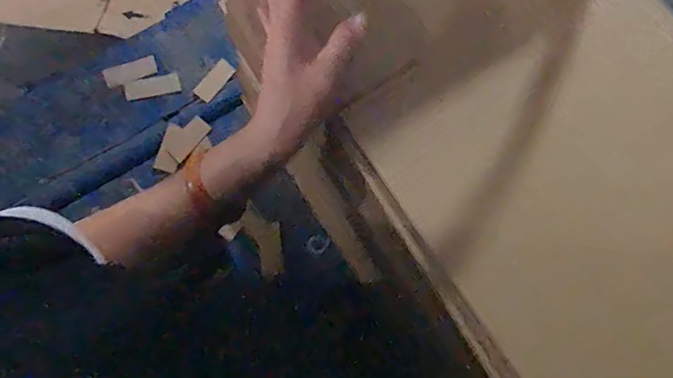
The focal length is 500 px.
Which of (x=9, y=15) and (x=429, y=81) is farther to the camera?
(x=9, y=15)

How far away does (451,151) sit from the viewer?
0.385 m

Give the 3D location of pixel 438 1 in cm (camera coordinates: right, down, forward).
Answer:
(8.4, -15.6, 40.2)

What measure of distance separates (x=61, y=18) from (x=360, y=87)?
1133 mm

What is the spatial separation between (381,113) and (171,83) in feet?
1.783

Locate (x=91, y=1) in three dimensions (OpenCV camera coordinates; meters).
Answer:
(-0.607, -0.467, 1.224)

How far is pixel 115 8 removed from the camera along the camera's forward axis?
48.86 inches

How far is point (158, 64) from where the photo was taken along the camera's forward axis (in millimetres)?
817

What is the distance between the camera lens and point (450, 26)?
1.320 feet

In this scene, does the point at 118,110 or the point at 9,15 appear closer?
the point at 118,110

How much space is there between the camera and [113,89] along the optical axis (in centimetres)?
83.1

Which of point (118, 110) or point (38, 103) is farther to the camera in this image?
point (38, 103)

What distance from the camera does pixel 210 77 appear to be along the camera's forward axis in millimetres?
815

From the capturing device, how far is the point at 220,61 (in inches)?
31.91

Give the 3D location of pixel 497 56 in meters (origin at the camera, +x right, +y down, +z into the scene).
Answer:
(0.131, -0.109, 0.397)

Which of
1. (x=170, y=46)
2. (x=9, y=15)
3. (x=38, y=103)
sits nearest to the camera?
(x=170, y=46)

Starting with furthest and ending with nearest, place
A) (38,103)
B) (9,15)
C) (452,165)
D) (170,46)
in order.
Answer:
1. (9,15)
2. (38,103)
3. (170,46)
4. (452,165)

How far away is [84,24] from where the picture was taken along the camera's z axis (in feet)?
4.049

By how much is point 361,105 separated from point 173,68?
539 mm

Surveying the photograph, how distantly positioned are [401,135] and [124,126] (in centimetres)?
60.0

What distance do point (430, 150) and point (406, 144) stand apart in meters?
0.019

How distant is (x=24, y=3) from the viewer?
120.4 cm

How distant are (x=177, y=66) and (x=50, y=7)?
628mm
